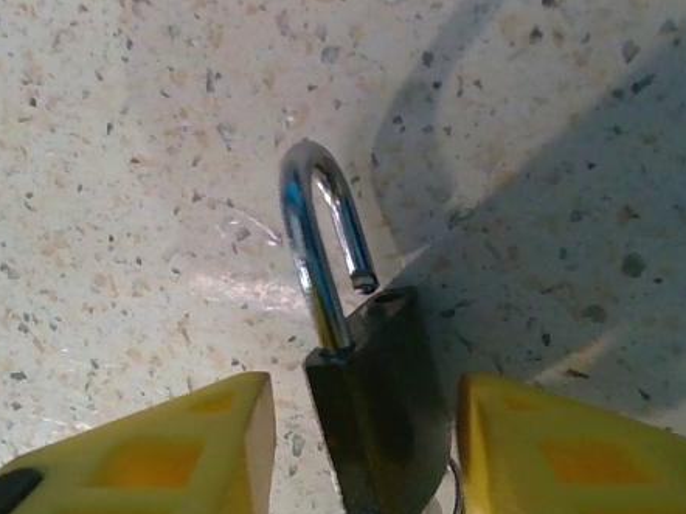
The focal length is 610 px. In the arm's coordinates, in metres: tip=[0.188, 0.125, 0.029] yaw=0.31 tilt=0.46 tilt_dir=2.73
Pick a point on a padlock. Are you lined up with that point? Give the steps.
Padlock: at (379, 420)
Going straight down, the gripper lands at: (366, 404)
Gap right in the picture ≈ 0.003 m
Gap up in the picture ≈ -0.001 m
Picture right, in the arm's axes = (cos(yaw), sin(yaw)) = (cos(0.31), sin(0.31)) = (0.952, 0.305)
Picture up, in the arm's axes = (-sin(yaw), cos(yaw)) = (-0.305, 0.952)
Move = gap right * picture right + gap up * picture up = 0.003 * (0.952, 0.305) + (-0.001) * (-0.305, 0.952) = (0.003, 0.000) m
Target = tip + move = (0.188, 0.125) + (0.003, 0.000) = (0.191, 0.125) m
Length of the move = sqrt(0.003^2 + 0.000^2) = 0.003 m
Lined up (within 0.02 m)? 0.003 < 0.02, so yes
